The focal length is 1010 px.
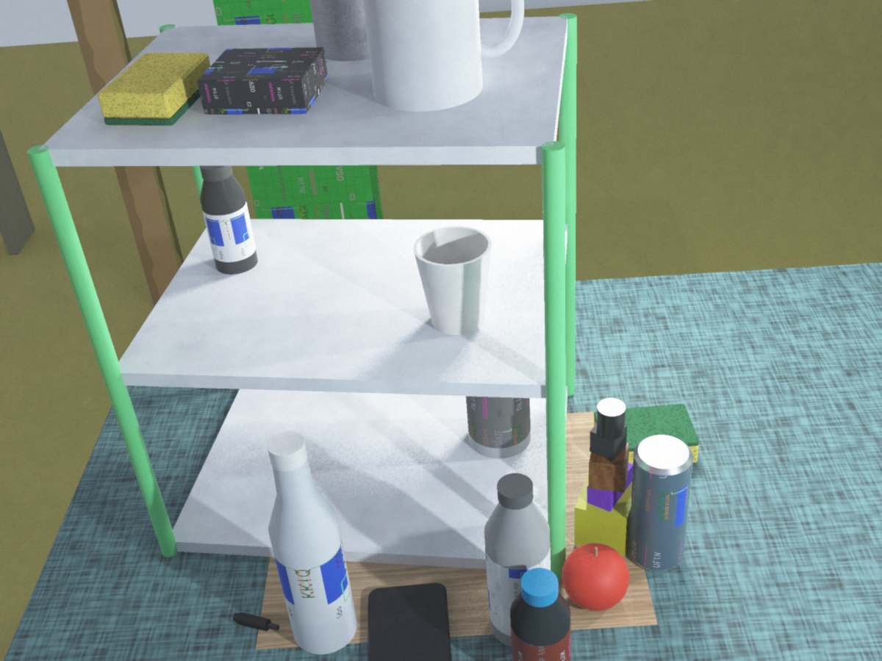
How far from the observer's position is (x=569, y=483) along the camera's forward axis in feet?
3.541

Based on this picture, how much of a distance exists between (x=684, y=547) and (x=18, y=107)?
4414 millimetres

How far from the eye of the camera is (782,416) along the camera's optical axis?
1144mm

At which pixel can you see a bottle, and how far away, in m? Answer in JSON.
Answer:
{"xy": [227, 220], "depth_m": 0.996}

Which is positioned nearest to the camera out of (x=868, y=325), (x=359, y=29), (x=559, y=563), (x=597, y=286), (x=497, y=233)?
(x=359, y=29)

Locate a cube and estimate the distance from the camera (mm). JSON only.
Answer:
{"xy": [608, 471], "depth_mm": 949}

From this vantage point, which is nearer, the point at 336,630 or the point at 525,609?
the point at 525,609

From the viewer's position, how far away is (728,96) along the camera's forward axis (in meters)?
4.149

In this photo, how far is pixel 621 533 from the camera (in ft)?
3.198

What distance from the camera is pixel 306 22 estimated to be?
2.840 m

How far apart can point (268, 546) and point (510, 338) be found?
1.101 feet

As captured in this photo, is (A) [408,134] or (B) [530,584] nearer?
(A) [408,134]

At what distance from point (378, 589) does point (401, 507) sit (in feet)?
0.343

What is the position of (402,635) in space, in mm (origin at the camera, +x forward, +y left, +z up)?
(923, 35, -280)

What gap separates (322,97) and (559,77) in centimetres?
19.5

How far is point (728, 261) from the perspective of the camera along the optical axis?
3.123 m

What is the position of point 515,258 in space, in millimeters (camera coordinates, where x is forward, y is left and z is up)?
(1016, -75, 72)

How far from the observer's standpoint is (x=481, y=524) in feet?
3.350

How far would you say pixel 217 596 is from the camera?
3.245 ft
